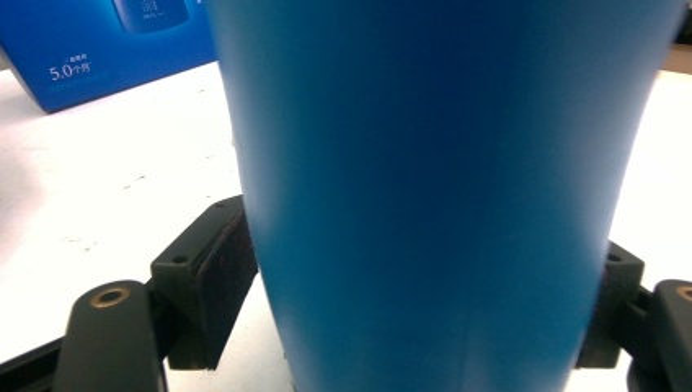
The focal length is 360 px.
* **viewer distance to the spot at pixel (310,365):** 6 centimetres
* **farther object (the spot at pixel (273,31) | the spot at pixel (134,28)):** The spot at pixel (134,28)
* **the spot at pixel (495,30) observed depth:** 3 centimetres
